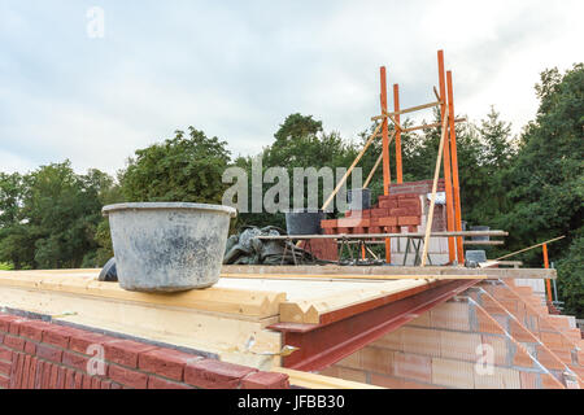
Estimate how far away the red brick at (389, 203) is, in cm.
552.3
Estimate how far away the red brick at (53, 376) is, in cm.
199.2
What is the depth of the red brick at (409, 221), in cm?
518.0
